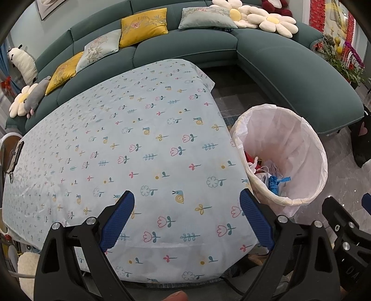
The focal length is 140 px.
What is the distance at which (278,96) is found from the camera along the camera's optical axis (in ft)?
1.661

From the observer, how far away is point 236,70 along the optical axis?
1063mm

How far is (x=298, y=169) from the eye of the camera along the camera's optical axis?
311 mm

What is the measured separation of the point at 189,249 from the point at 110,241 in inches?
4.78

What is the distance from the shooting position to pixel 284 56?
467 mm

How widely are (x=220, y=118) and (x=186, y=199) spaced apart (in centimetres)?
15.7

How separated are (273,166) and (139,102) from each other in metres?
0.447

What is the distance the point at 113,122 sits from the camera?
11.51 inches

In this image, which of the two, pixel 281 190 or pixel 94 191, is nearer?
pixel 94 191

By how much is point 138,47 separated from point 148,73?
0.670 metres

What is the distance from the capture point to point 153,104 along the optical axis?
29.9 cm

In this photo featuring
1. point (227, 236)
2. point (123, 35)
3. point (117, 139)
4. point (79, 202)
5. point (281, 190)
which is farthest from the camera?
point (123, 35)

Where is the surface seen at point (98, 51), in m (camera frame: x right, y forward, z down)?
(-0.674, 0.744, -0.767)

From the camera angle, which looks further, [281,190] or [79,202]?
[281,190]

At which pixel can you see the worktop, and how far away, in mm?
[139,150], 239 mm

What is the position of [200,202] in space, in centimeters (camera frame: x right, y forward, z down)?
(2.0, 18.0, 6.9)

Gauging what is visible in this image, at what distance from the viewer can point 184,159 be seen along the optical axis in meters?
0.217

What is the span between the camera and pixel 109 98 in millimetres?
358
